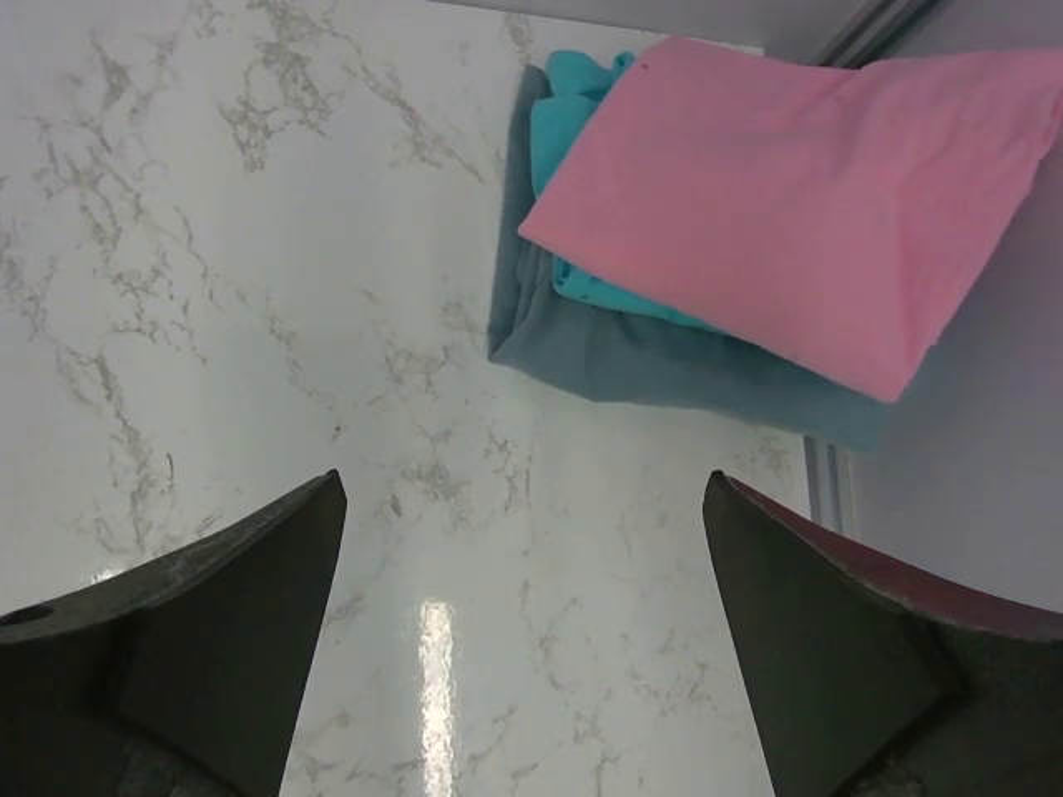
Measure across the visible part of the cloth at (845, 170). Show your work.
Real size ≈ 22.2 cm
Edge pixels: (625, 73), (999, 238)
Size in pixels = √((999 - 625)² + (238 - 73)²) = 409 px
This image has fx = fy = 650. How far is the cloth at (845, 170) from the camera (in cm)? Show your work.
Depth = focal length · real size / size in pixels = 650 · 22.2 / 409 = 35.3 cm
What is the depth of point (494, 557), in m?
0.391
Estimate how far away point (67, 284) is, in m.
0.365
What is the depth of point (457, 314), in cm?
41.2
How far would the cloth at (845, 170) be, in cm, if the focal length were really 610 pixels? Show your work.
Depth = focal length · real size / size in pixels = 610 · 22.2 / 409 = 33.1 cm
